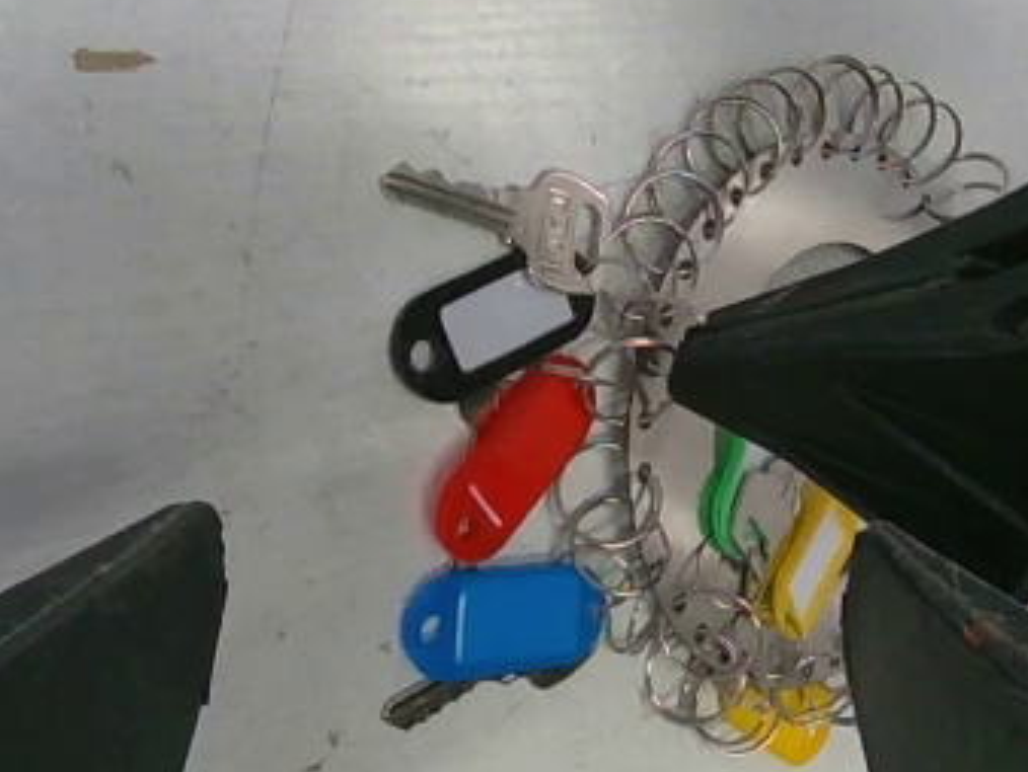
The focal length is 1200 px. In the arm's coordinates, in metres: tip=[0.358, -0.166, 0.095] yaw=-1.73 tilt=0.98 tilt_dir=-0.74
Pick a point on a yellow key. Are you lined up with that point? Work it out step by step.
Yellow key: pixel (807, 569)
Where the gripper would land, going straight down: (258, 454)
Error right in the picture ≈ 0.146 m
Error up in the picture ≈ -0.043 m
Picture right, in the arm's axes = (cos(yaw), sin(yaw)) = (cos(-1.73), sin(-1.73)) = (-0.159, -0.987)
Picture up, in the arm's axes = (-sin(yaw), cos(yaw)) = (0.987, -0.159)
Move = error right × picture right + error up × picture up = 0.146 × (-0.159, -0.987) + (-0.043) × (0.987, -0.159) = (-0.066, -0.137) m
Target = tip + move = (0.358, -0.166) + (-0.066, -0.137) = (0.292, -0.303) m
Length of the move = √((-0.066)² + (-0.137)²) = 0.152 m
Lined up (within 0.02 m)? 0.152 ≥ 0.02, so no
